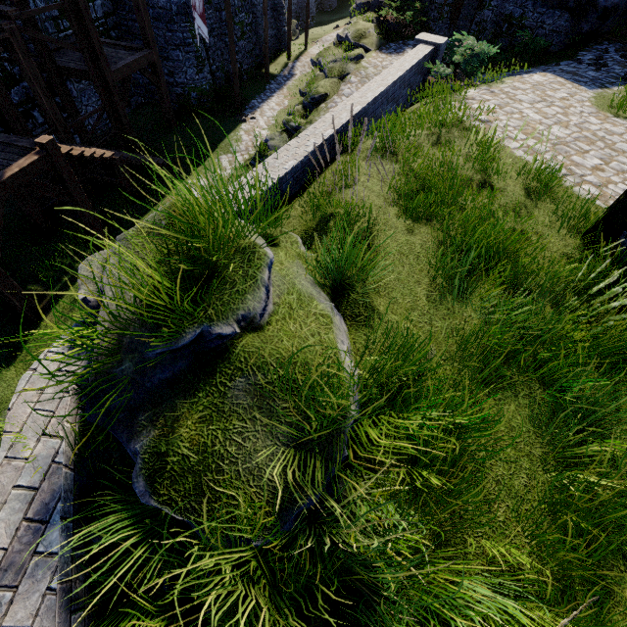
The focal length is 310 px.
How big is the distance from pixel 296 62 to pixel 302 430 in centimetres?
2601

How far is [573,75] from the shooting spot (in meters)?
9.95

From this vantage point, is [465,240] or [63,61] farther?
[63,61]

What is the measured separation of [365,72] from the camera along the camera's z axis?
15.2 metres

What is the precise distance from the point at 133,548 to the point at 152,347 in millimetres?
1416

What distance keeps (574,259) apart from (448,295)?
213 cm

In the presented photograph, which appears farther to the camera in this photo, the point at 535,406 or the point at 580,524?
the point at 535,406

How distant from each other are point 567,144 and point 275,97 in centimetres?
1610

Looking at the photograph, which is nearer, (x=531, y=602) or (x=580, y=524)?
(x=531, y=602)

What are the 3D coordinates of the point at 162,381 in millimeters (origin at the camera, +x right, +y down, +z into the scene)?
(-1138, 512, 2357)

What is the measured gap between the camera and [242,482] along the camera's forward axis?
2160 mm

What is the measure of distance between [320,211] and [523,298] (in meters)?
2.87

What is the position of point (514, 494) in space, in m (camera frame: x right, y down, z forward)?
(1.63, 1.46, 2.54)

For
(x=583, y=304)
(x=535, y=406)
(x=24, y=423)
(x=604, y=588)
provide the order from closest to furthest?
(x=604, y=588) < (x=24, y=423) < (x=535, y=406) < (x=583, y=304)

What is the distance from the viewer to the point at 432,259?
163 inches

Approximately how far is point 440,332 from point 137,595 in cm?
344

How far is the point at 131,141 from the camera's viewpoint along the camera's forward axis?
12453 millimetres

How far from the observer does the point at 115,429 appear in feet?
7.66

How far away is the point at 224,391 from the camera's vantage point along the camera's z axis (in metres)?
2.33

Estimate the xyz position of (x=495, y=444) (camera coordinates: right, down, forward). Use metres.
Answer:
(1.60, 1.15, 2.76)

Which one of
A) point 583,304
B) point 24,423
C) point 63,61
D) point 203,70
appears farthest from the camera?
point 203,70

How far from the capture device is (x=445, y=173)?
539cm

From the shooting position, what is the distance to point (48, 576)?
207 centimetres
